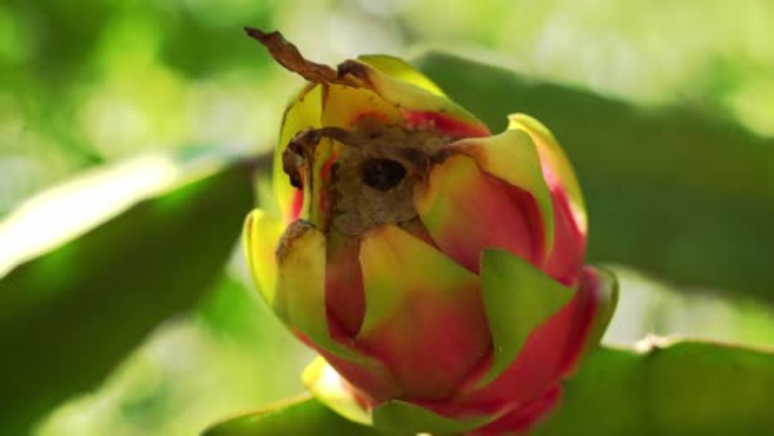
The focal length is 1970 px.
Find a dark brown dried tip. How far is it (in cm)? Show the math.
Pixel: (298, 60)
Opposite edges: (245, 30), (361, 86)
Size in the image = √((361 − 245)² + (86 − 30)²) = 129 px
Real size ≈ 3.0 cm
Depth = focal length × real size / size in the image = 1970 × 3.0 / 129 = 45.8 cm
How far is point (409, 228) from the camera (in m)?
0.47
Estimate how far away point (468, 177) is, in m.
0.47
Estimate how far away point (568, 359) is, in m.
0.50
